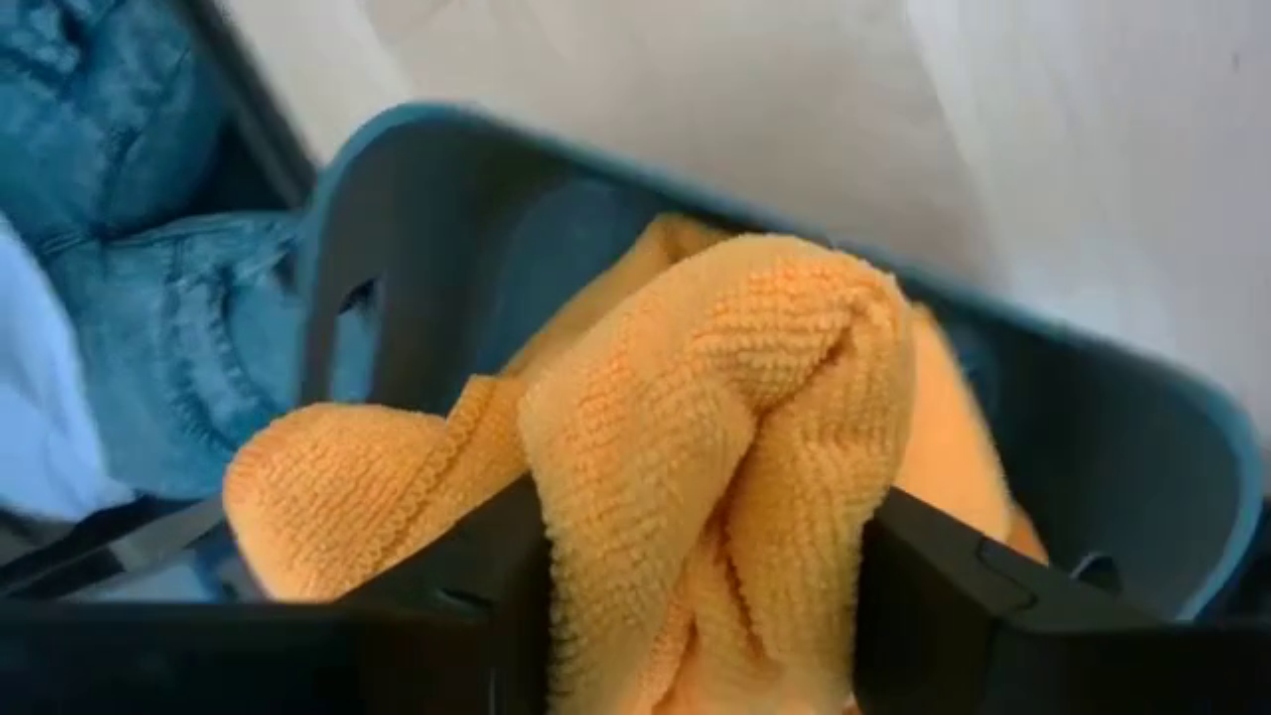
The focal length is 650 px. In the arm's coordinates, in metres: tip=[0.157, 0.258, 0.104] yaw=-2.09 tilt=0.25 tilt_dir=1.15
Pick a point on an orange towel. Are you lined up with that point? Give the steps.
Orange towel: at (717, 457)
Spot straight below the gripper: (701, 469)
Error right in the image ≈ 0.005 m
Error up in the image ≈ 0.019 m
Image right, in the arm's axes = (cos(yaw), sin(yaw)) = (cos(-2.09), sin(-2.09)) = (-0.496, -0.868)
Image up, in the arm's axes = (-sin(yaw), cos(yaw)) = (0.868, -0.496)
Move = error right × image right + error up × image up = 0.005 × (-0.496, -0.868) + 0.019 × (0.868, -0.496) = (0.014, -0.014) m
Target = tip + move = (0.157, 0.258) + (0.014, -0.014) = (0.171, 0.244) m
Distance to move = √(0.014² + (-0.014)²) = 0.01980 m
Lined up (within 0.02 m)? 0.01980 < 0.02, so yes
